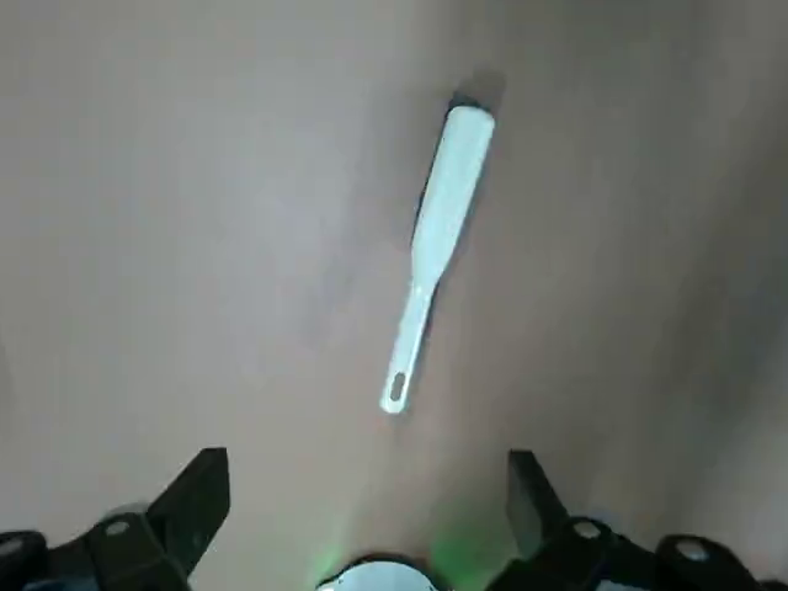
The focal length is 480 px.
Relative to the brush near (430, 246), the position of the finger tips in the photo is lower.
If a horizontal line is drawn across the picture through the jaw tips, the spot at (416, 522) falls below it.
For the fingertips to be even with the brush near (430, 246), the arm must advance 28.1 cm.
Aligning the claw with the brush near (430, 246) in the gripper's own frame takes 3.4 cm to the right and 6.5 cm up.
